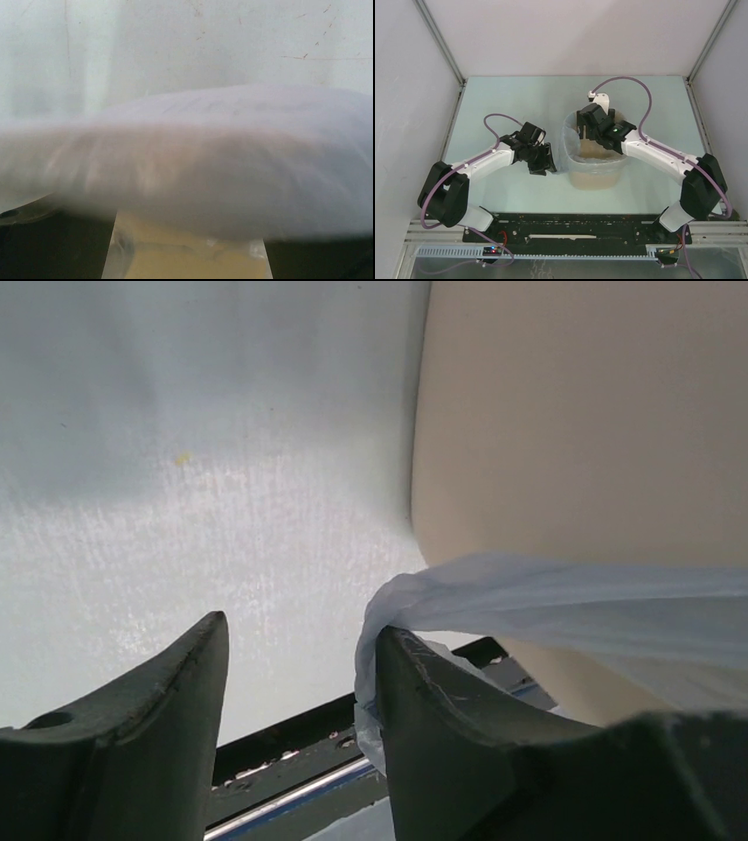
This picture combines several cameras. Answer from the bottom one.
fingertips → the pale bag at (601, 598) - 8 cm.
